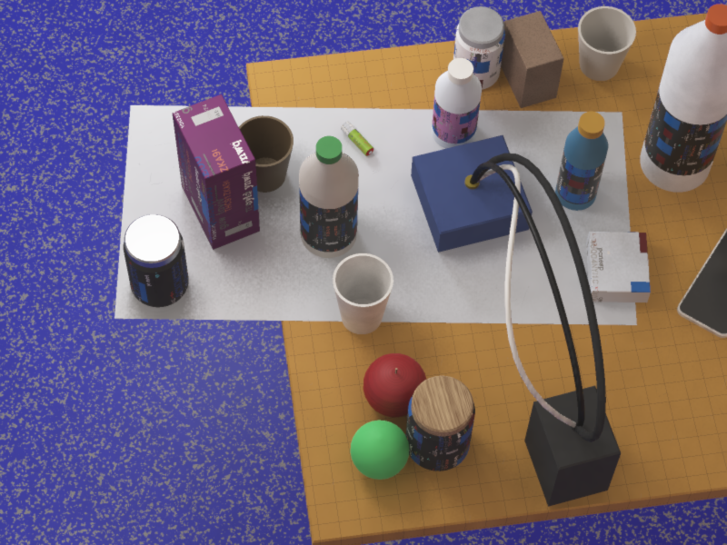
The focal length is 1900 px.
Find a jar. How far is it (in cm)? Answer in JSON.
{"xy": [481, 43], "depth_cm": 232.1}
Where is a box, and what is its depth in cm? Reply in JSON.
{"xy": [217, 171], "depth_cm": 215.4}
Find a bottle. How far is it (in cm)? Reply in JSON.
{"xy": [328, 200], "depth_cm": 217.3}
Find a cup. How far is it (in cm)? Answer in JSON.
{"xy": [363, 292], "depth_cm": 225.4}
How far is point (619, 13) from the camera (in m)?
2.384
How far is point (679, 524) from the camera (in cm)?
289.3
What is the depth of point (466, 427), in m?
2.090
